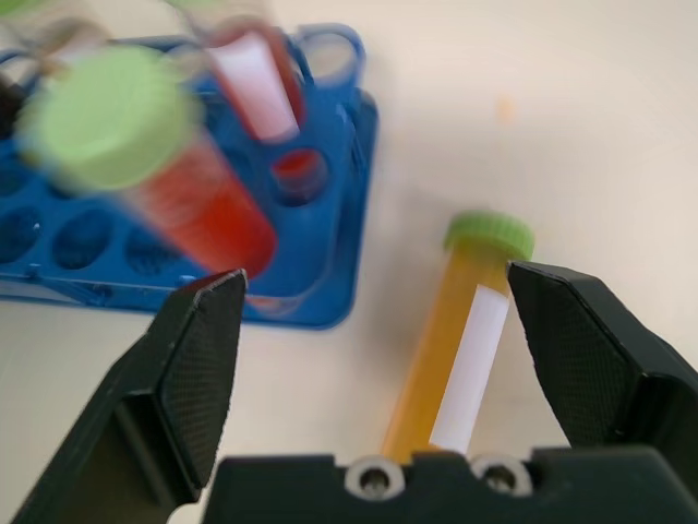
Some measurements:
Which is closest to the camera between point x=236, y=331 and point x=468, y=305?
point x=236, y=331

Which is closest to the camera between the yellow tube located at x=465, y=340 and point x=154, y=181?
point x=154, y=181

Which is closest to the camera between point x=387, y=379 and point x=660, y=399?
point x=660, y=399

Estimate how far from the lens point x=23, y=473 is. In centimeters, please. No need to be exact.
19 centimeters

the depth at point x=501, y=247? In centimeters, please. No need to be exact.
17 centimeters

How far is point x=660, y=399 from the yellow tube located at x=465, y=340? In centimeters, please. No need to be exact.
9 centimeters

How far do you reckon point x=468, y=305 is from point x=154, y=181? In centimeters, please. No need to be exact.
11 centimeters

